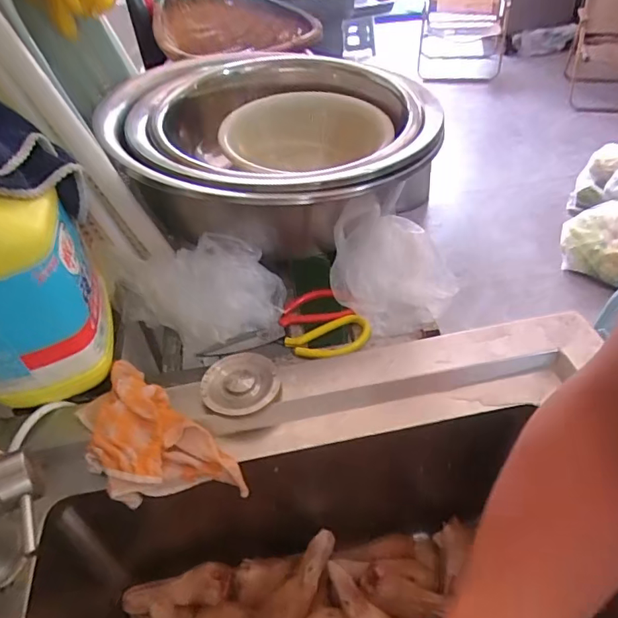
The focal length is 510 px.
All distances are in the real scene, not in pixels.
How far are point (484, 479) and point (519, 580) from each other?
1.204ft

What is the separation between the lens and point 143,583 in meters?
0.633

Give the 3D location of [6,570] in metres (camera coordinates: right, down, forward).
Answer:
(-0.253, 0.219, 0.426)

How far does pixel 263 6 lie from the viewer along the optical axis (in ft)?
5.191

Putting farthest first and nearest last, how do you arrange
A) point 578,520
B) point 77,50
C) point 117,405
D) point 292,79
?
point 292,79
point 77,50
point 117,405
point 578,520

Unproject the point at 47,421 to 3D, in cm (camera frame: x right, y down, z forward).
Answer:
(-27.7, 11.9, 53.9)

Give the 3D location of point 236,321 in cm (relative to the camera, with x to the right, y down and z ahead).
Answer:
(-8.8, 1.6, 62.0)

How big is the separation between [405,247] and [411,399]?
0.221 m

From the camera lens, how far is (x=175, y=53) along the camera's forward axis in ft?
4.393

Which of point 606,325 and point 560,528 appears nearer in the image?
point 560,528

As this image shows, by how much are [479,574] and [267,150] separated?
2.499 feet

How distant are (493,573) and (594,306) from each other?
1.830 metres

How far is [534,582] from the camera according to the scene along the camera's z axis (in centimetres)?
31.5

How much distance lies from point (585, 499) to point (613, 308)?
146.5 cm

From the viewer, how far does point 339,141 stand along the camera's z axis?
0.889m

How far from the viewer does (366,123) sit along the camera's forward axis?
84.6 cm

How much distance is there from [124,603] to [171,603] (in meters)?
0.070

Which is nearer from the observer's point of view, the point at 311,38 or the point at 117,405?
the point at 117,405

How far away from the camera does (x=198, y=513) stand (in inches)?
25.87

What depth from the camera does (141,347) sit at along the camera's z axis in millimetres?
682

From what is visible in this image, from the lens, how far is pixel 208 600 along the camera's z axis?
60.0 centimetres

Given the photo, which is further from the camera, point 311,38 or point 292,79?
point 311,38

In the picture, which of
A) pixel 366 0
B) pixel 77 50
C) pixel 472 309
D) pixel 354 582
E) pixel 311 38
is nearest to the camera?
pixel 354 582
